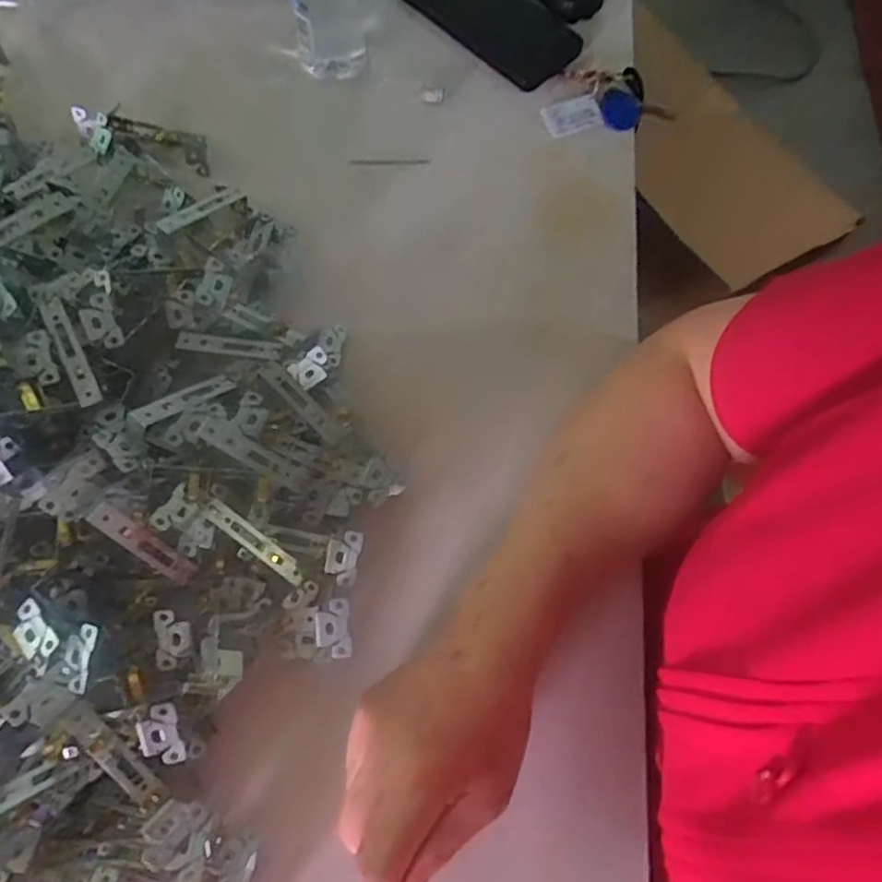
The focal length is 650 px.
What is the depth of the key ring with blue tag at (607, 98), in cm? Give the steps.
Edges: (543, 123), (673, 113)
Real span: about 11.2 cm
Apparent span = sqrt((673 - 543)^2 + (123 - 113)^2) = 130 px
Depth = focal length * real span / apparent span = 650 * 11.2 / 130 = 56.0 cm
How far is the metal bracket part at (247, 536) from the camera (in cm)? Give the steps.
Edges: (204, 503), (302, 579)
Real span: about 7.0 cm
Apparent span = sqrt((302 - 204)^2 + (579 - 503)^2) = 124 px
Depth = focal length * real span / apparent span = 650 * 7.0 / 124 = 36.7 cm
